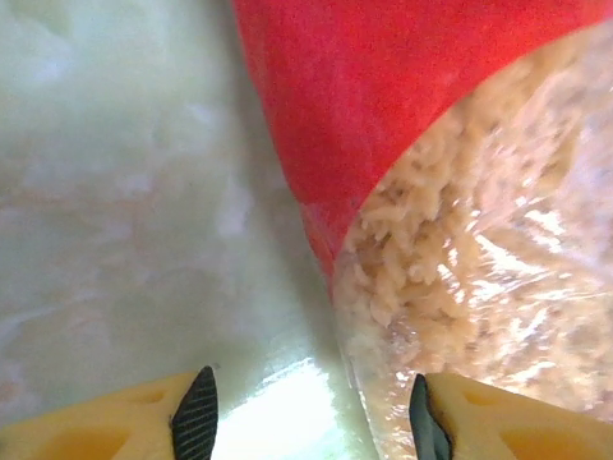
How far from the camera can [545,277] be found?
0.394 feet

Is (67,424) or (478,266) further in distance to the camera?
(478,266)

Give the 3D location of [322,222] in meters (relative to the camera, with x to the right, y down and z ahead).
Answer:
(0.004, -0.002, 0.113)

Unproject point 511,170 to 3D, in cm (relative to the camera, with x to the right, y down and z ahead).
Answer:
(4.6, -1.3, 11.0)

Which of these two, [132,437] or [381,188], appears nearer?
[132,437]

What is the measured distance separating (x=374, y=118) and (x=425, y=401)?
0.177 ft

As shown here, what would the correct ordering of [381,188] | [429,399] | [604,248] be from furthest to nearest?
1. [604,248]
2. [381,188]
3. [429,399]

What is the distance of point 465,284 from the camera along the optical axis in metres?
0.11

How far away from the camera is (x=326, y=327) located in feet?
0.45

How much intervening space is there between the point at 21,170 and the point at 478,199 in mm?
99

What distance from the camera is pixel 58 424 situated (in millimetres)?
70

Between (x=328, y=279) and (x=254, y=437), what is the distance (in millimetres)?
46

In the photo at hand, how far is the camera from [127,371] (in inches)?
4.57

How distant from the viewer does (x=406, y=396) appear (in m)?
0.12

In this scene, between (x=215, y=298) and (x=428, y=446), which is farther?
(x=215, y=298)

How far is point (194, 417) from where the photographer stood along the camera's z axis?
0.08 metres

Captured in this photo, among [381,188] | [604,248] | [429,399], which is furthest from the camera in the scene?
[604,248]

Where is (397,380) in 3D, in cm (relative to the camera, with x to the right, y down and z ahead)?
(2.1, 3.4, 11.6)

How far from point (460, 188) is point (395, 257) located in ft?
0.07

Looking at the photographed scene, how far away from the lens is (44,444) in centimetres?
6.4

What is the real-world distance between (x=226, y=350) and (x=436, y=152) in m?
0.07

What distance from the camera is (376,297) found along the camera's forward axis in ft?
0.37

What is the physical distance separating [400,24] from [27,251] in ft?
0.30
